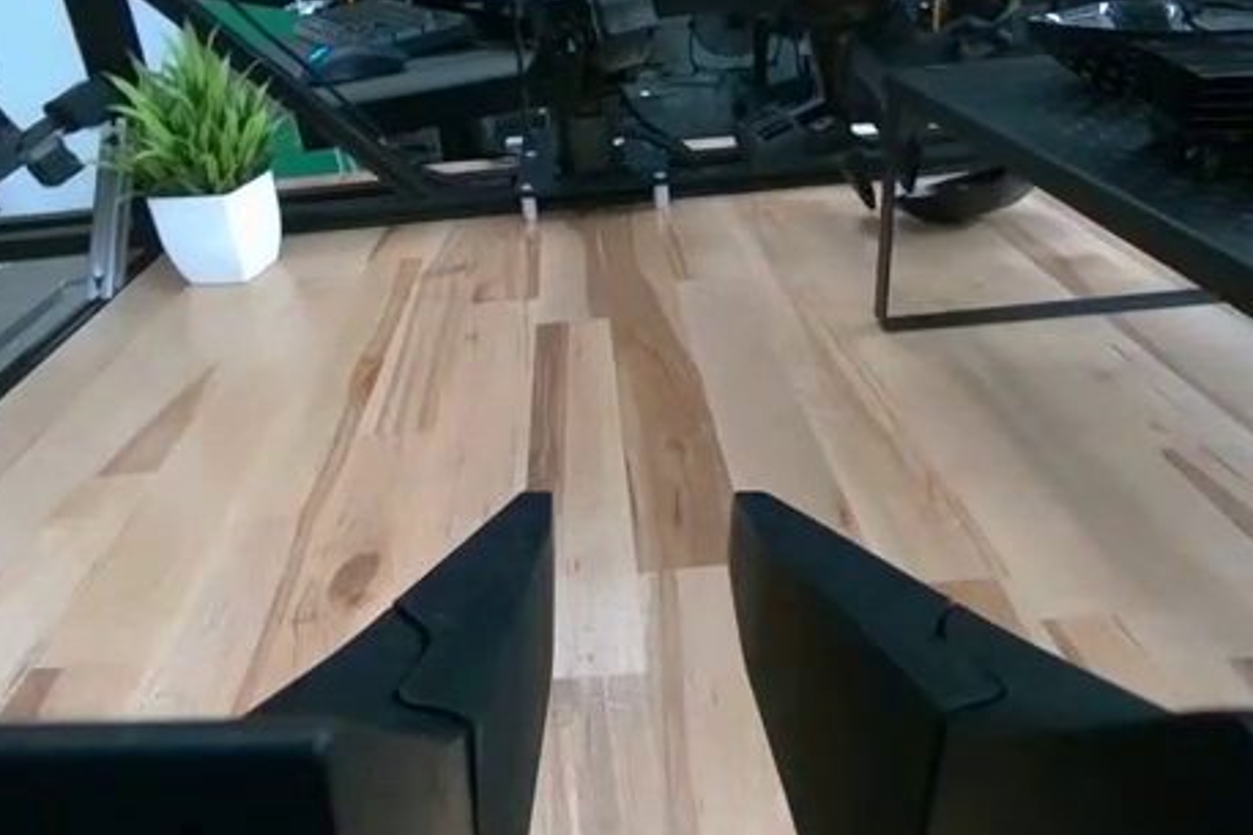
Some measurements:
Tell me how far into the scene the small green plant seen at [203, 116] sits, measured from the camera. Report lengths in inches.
Approximately 23 inches
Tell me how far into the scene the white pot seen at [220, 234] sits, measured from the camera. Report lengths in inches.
Approximately 24 inches
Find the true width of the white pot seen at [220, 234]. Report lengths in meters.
Approximately 0.08 meters
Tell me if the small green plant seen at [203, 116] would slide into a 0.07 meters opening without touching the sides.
Nope
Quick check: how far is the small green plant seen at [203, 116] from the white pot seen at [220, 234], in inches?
Approximately 3 inches
